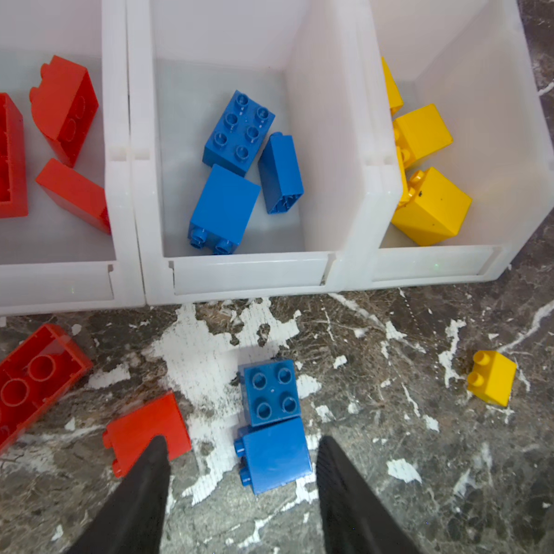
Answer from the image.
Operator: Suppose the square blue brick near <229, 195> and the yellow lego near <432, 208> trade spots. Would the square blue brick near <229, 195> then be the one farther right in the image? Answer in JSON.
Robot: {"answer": "yes"}
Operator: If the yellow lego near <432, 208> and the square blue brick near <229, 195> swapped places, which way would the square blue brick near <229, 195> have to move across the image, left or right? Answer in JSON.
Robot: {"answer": "right"}
